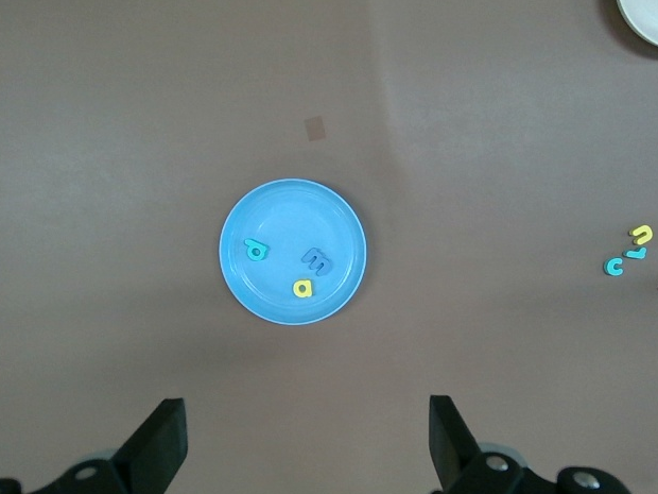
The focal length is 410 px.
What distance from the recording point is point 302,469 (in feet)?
2.03

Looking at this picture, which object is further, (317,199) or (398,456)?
(398,456)

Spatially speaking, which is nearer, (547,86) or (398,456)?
(547,86)

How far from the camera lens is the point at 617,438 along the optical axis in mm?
597

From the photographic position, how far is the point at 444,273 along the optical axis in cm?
57.6

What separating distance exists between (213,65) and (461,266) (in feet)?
1.42

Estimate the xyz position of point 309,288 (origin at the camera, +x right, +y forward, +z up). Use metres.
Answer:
(-0.027, 0.575, -0.058)

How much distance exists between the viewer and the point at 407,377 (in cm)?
59.6

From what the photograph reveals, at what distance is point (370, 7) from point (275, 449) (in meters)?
0.64

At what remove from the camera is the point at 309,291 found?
0.58 m

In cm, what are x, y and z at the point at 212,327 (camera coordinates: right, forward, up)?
(-16.8, 59.5, -11.6)

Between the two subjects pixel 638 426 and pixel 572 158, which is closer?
pixel 572 158

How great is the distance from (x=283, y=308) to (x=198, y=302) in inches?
4.88

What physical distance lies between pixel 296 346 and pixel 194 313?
0.15 meters

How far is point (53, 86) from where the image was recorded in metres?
0.56

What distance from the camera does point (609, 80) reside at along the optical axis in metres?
0.54

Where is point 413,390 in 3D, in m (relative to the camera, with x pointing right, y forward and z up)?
(0.124, 0.598, -0.210)

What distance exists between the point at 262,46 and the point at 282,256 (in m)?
0.28

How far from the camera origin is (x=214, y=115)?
558 millimetres

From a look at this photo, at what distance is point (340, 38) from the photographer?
1.776 feet

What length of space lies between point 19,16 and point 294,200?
434mm
